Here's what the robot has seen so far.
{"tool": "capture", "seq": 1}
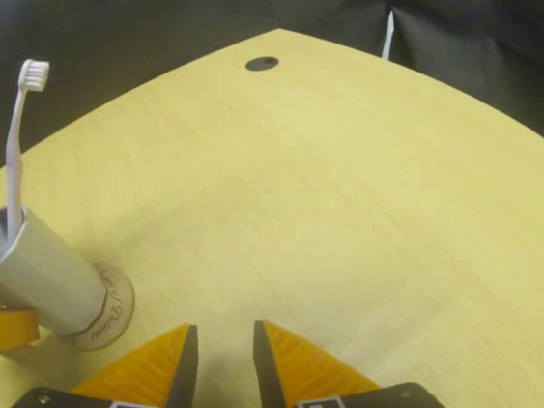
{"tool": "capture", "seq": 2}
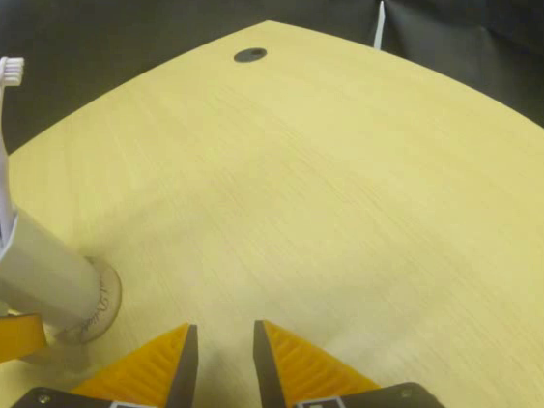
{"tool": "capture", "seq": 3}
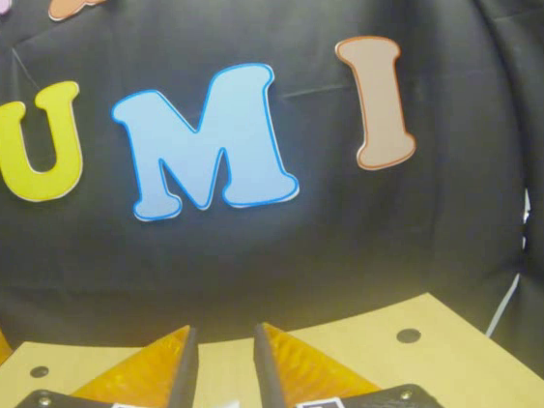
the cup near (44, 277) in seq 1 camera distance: 160 mm
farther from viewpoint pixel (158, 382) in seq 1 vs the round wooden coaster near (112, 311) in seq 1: The round wooden coaster near (112, 311) in seq 1
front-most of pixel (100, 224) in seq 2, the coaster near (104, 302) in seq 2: The coaster near (104, 302) in seq 2
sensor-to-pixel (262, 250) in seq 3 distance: 646 mm
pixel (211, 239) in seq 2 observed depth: 247 mm
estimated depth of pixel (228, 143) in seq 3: 587 mm
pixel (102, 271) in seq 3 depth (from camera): 614 mm
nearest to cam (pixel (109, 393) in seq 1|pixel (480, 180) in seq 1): Pixel (109, 393) in seq 1
